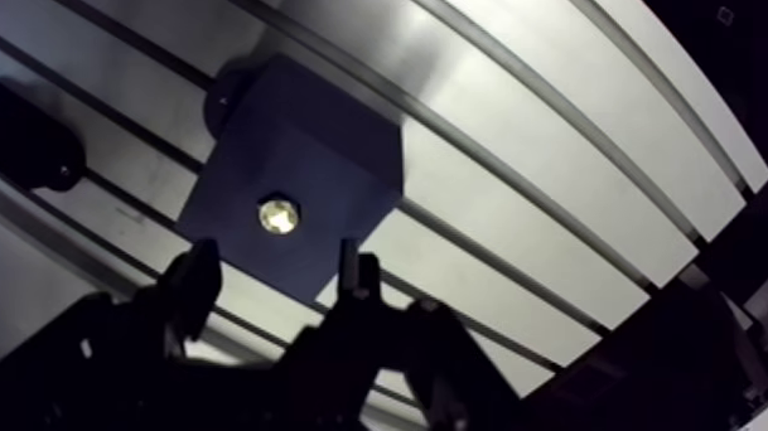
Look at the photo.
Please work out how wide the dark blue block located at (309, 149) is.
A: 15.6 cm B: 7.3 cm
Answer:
B
